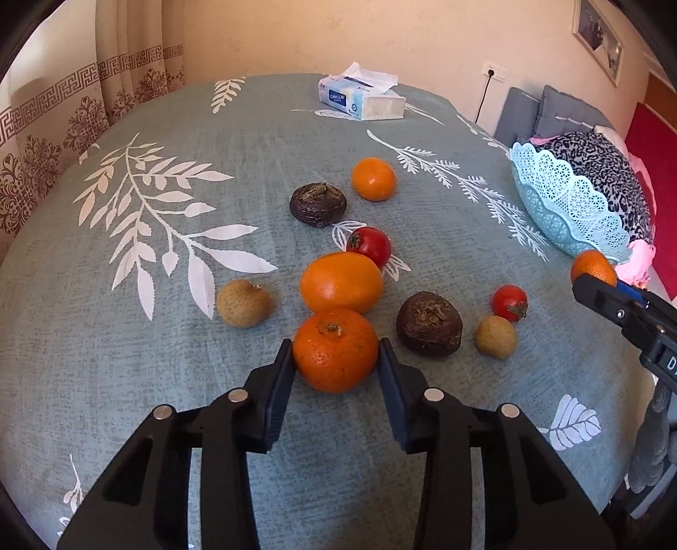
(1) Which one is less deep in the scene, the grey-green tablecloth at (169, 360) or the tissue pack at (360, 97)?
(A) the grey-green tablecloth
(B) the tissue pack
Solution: (A)
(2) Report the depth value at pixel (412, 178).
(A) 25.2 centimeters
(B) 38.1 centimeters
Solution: (A)
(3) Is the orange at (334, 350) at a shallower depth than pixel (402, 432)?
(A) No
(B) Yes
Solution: (A)
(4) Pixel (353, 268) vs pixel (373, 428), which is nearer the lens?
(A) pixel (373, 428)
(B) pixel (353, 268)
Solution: (A)
